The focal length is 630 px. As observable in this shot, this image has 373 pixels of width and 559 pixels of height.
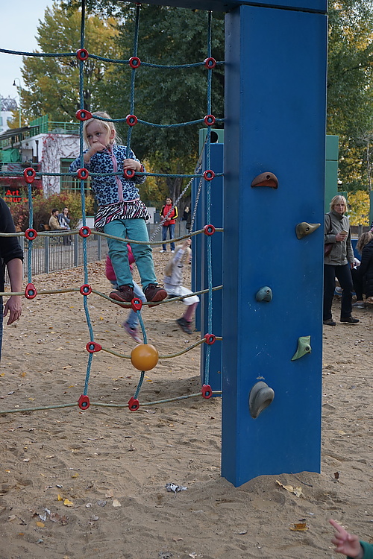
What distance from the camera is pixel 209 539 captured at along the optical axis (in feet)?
8.57

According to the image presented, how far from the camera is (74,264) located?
15.4 meters

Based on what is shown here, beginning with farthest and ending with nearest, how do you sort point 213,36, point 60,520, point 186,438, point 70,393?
point 213,36 → point 70,393 → point 186,438 → point 60,520

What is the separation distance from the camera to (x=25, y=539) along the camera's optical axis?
2.69 m

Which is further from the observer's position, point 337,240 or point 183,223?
point 183,223

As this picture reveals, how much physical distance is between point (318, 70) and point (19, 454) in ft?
8.95

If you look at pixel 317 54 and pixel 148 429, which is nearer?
pixel 317 54

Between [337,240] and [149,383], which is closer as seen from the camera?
[149,383]

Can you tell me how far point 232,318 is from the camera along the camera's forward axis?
2990 mm

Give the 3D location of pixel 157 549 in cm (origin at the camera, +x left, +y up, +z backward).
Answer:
(12, -110, -256)

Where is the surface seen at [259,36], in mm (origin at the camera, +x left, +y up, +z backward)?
(-336, 1112, -2875)

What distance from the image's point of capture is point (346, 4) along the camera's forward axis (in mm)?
22344

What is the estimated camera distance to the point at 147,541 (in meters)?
2.63

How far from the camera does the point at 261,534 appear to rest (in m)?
2.65

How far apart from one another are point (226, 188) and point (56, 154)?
32.2m

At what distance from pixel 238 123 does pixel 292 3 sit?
0.62 meters

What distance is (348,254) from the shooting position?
867 cm

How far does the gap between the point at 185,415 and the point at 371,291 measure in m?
5.34

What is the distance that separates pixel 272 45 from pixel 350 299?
6.21 metres

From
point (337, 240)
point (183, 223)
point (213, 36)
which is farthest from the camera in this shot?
point (183, 223)

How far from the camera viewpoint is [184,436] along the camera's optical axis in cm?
410

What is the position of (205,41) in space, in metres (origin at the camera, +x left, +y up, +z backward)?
(-0.59, 7.43, -19.62)

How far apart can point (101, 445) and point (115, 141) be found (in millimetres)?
2003
